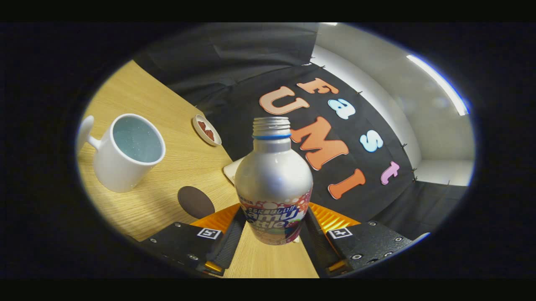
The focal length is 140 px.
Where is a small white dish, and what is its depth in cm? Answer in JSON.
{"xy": [202, 133], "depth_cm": 51.5}
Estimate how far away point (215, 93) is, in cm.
87.0
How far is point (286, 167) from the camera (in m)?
0.10
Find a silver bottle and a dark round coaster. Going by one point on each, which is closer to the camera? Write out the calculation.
Silver bottle: pixel (272, 177), depth ≈ 9.3 cm
Dark round coaster: pixel (194, 201), depth ≈ 25.6 cm
Compare the depths: 9.3 < 25.6
Closer to the camera: silver bottle
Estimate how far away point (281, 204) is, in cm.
9.5
